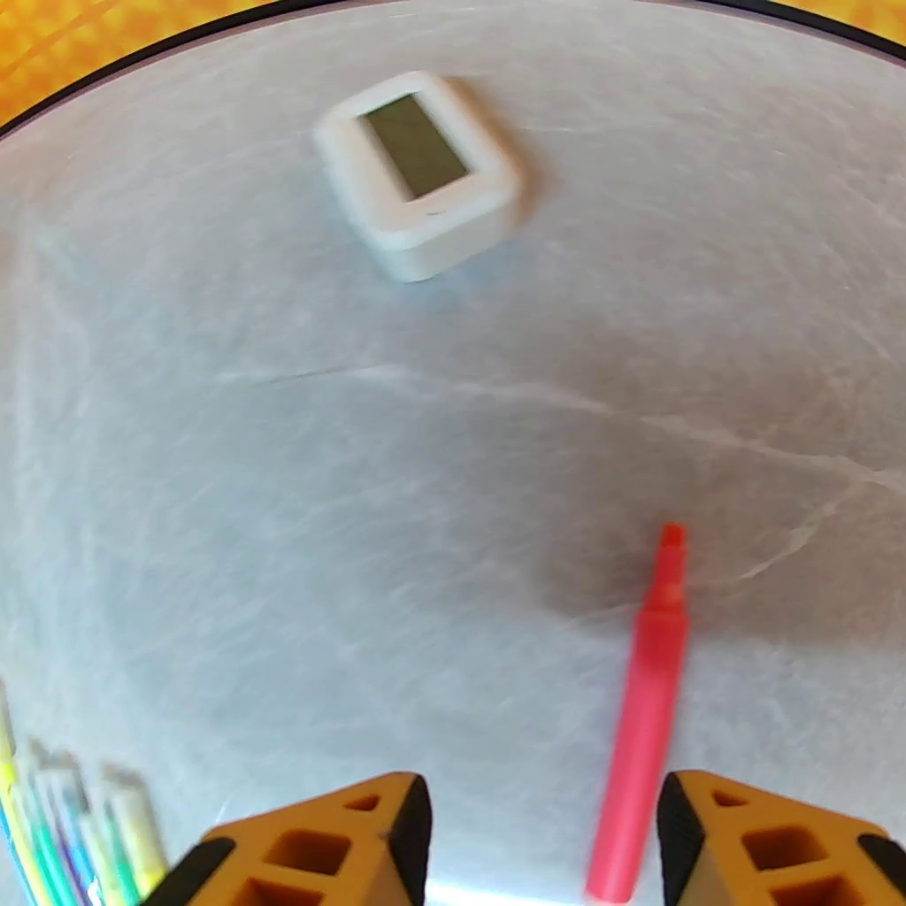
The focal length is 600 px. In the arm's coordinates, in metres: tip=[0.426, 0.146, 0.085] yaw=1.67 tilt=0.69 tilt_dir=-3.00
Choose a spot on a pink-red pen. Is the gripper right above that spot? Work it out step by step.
Pink-red pen: pixel (642, 708)
Going straight down, the gripper lands at: (547, 709)
Gap right in the picture ≈ 0.027 m
Gap up in the picture ≈ 0.002 m
Picture right, in the arm's axes = (cos(yaw), sin(yaw)) = (cos(1.67), sin(1.67)) = (-0.099, 0.995)
Picture up, in the arm's axes = (-sin(yaw), cos(yaw)) = (-0.995, -0.099)
Move = gap right · picture right + gap up · picture up = 0.027 · (-0.099, 0.995) + 0.002 · (-0.995, -0.099) = (-0.005, 0.027) m
New position = tip + move = (0.426, 0.146) + (-0.005, 0.027) = (0.421, 0.173) m
Length of the move = √((-0.005)² + 0.027²) = 0.027 m
Lined up (within 0.02 m)? 0.027 ≥ 0.02, so no
